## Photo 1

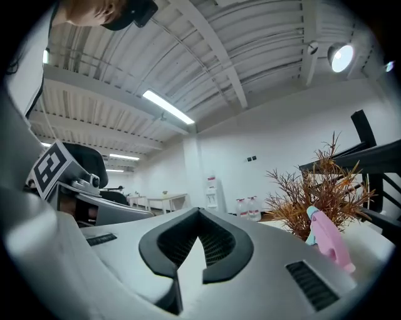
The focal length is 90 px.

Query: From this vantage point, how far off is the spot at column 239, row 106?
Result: ~2.44 meters
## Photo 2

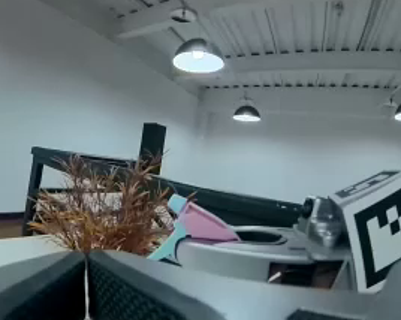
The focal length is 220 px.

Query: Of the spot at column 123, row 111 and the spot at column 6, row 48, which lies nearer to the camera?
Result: the spot at column 6, row 48
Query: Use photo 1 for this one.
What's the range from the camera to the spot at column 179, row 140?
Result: ~3.55 meters
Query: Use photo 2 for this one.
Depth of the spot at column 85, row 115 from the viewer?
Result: ~2.80 meters
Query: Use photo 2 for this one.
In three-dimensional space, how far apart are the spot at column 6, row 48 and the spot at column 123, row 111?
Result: ~2.11 meters
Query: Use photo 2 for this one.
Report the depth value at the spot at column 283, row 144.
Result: ~5.15 meters
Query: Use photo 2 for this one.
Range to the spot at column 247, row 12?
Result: ~3.22 meters
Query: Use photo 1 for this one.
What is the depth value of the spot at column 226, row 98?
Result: ~2.33 meters
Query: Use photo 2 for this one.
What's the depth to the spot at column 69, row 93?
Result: ~2.48 meters
